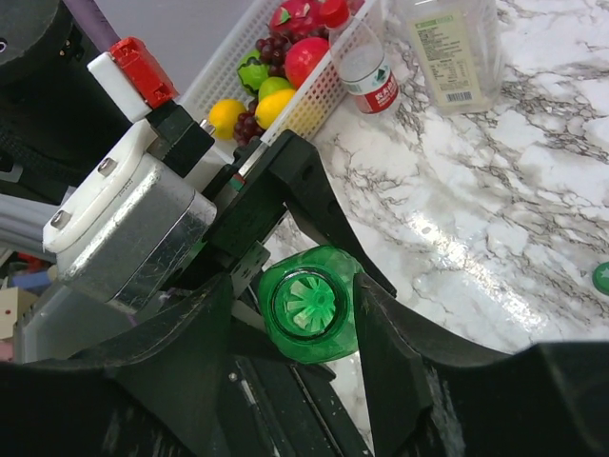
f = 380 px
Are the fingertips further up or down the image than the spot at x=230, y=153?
down
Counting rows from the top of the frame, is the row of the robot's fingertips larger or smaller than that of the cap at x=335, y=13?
larger
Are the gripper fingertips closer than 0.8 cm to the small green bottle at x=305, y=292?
no
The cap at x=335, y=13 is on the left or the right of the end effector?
right
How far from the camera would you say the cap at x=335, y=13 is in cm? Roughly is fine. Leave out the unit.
41
